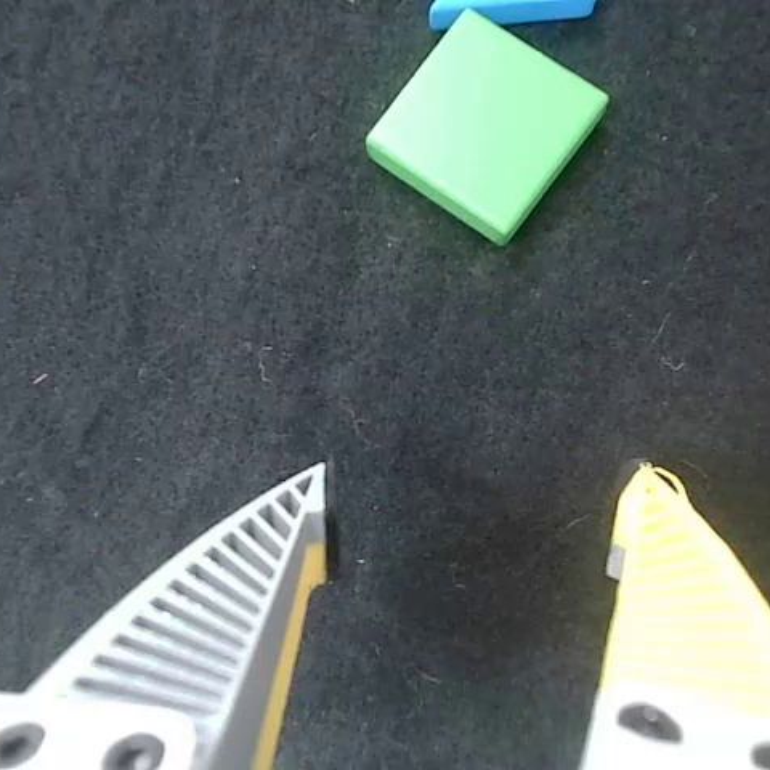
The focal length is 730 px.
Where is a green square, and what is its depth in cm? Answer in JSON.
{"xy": [490, 121], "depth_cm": 14.7}
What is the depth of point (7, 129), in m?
0.168
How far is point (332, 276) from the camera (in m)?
0.154
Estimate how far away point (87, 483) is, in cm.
15.4
